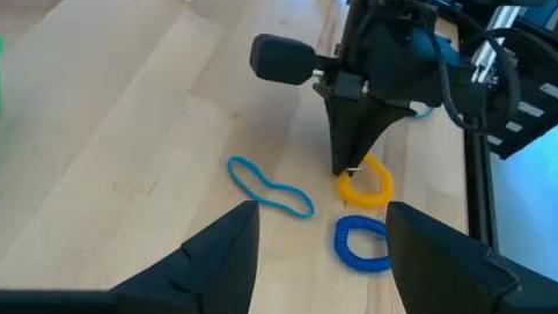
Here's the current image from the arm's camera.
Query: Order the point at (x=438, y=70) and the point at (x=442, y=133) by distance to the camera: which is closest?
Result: The point at (x=438, y=70).
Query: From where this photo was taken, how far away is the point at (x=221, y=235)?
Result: About 8.0 centimetres.
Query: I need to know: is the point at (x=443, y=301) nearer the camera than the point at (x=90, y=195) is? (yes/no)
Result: Yes.
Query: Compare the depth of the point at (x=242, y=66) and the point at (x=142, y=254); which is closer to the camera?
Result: The point at (x=142, y=254).
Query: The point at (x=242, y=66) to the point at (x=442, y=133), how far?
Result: About 22.7 centimetres.
